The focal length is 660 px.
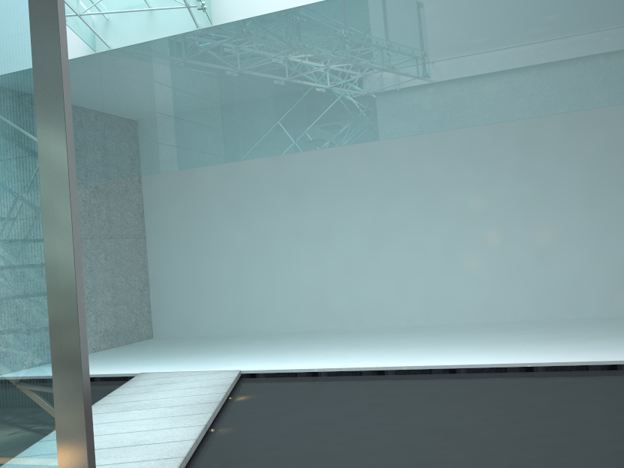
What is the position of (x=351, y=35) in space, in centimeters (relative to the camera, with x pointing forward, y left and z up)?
(471, -28, 142)

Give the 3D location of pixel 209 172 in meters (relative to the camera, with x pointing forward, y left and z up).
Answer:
(7.80, 1.19, 0.72)

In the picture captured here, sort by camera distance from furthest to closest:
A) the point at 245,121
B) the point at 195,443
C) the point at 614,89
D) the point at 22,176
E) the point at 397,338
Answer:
the point at 397,338, the point at 245,121, the point at 614,89, the point at 195,443, the point at 22,176

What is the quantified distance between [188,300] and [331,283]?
1.81 metres

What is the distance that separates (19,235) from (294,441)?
1.80m

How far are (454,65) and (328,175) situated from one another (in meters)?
2.95

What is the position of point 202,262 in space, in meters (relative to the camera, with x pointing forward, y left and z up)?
(7.84, 1.27, -0.33)

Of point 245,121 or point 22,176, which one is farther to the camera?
point 245,121

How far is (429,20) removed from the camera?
450 centimetres

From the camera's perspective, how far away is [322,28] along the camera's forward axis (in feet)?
15.7

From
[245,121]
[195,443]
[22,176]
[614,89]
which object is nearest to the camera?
[22,176]

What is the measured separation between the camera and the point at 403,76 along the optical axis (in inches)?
180

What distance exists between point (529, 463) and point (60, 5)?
2240 mm

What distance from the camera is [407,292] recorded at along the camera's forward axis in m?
6.90

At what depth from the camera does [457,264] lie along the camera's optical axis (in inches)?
264

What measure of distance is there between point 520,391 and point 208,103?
3.09 metres

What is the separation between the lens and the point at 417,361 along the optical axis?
4685mm

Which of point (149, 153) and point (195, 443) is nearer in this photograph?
point (195, 443)

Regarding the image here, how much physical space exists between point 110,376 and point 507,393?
3.27 metres

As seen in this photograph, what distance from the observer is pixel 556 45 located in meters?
4.18

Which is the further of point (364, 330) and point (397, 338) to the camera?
point (364, 330)

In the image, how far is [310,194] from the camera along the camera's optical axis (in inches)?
288

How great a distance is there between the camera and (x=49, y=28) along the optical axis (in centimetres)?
178
